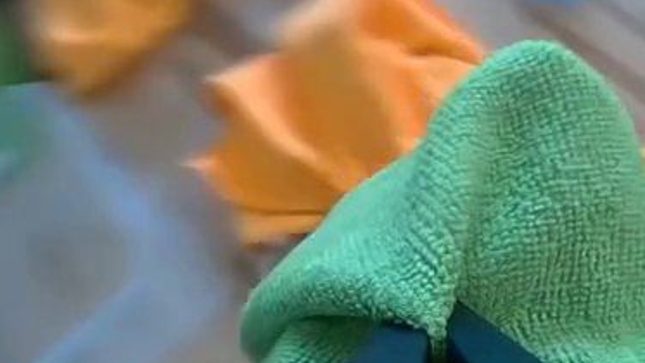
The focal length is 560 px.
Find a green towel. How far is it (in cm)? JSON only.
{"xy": [507, 220], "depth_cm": 11.3}
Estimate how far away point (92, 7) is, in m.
0.522
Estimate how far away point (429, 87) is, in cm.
45.7
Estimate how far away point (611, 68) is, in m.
0.467
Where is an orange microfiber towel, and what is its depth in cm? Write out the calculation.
Pixel: (327, 104)
Edge pixels: (219, 190), (437, 9)
Apparent size = √((437 − 219)² + (190 − 9)²) = 283 px
True size ≈ 24.3 cm
Depth = focal length × true size ÷ apparent size = 560 × 24.3 ÷ 283 = 48.1 cm
